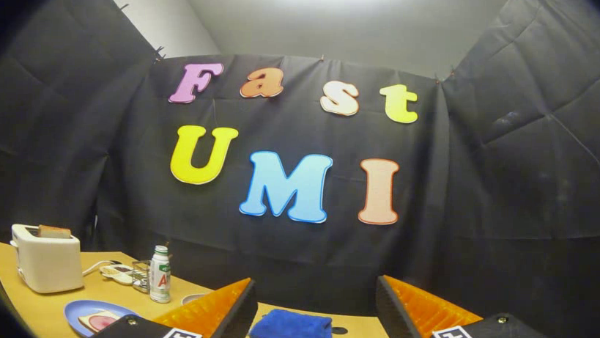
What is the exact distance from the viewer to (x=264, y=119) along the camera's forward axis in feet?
2.31

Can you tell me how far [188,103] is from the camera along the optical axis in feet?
2.40

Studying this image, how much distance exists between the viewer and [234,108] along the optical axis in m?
0.72

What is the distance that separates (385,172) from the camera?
2.120 ft

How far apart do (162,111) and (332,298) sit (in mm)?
874

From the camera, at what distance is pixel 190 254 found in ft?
1.99

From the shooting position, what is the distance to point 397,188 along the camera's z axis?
63.4 cm

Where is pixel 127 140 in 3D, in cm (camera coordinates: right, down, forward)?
(-62.2, -13.1, 69.9)

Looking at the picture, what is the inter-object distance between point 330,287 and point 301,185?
329 mm

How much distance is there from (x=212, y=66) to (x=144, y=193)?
55.6cm

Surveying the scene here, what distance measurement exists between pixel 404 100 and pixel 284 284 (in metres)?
0.73

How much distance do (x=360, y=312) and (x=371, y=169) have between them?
47.9 centimetres

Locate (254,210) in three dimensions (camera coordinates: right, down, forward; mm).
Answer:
(-124, 126, 633)

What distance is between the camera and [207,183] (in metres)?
0.66

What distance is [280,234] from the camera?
613 mm

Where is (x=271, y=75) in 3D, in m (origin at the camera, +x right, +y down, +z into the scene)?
(-0.099, -0.361, 0.746)

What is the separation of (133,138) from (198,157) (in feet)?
0.97

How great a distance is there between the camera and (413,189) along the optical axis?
62.7 cm
